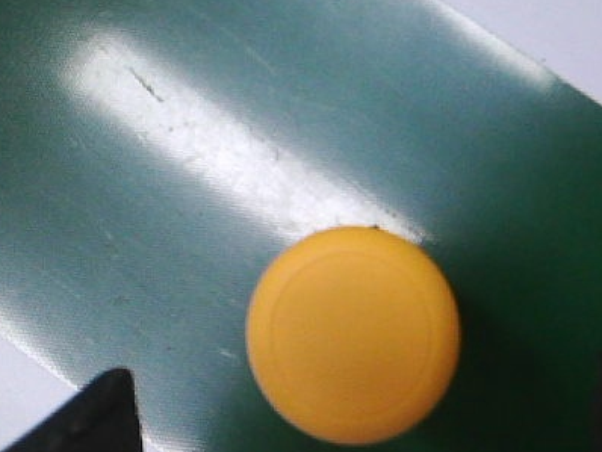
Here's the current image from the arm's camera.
- fingertip line-up move for the yellow button: Left 4 millimeters; up 2 millimeters
- TCP to the yellow button along tool axis: 30 millimeters
